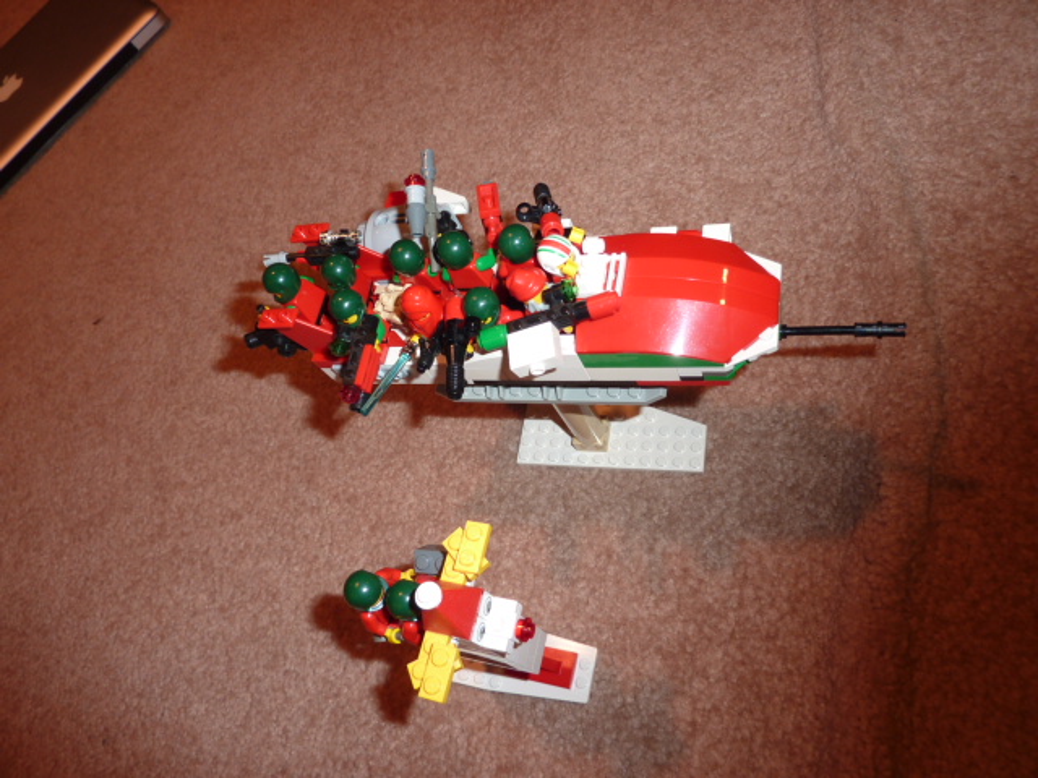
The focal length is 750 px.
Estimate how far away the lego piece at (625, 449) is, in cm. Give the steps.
Opposite edges: (520, 434), (706, 443)
True size: about 9.6 cm
Size in pixels = sqrt((706 - 520)^2 + (443 - 434)^2) = 186 px
Distance = focal length * true size / size in pixels = 750 * 9.6 / 186 = 38.7 cm
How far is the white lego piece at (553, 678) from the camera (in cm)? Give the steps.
Opposite edges: (454, 674), (591, 692)
True size: about 6.3 cm
Size in pixels = sqrt((591 - 454)^2 + (692 - 674)^2) = 138 px
Distance = focal length * true size / size in pixels = 750 * 6.3 / 138 = 34.2 cm
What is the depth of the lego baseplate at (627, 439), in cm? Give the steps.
Opposite edges: (520, 432), (706, 442)
True size: about 9.5 cm
Size in pixels = sqrt((706 - 520)^2 + (442 - 432)^2) = 186 px
Distance = focal length * true size / size in pixels = 750 * 9.5 / 186 = 38.3 cm
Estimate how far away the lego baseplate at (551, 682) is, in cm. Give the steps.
Opposite edges: (454, 674), (591, 692)
True size: about 6.3 cm
Size in pixels = sqrt((591 - 454)^2 + (692 - 674)^2) = 138 px
Distance = focal length * true size / size in pixels = 750 * 6.3 / 138 = 34.2 cm
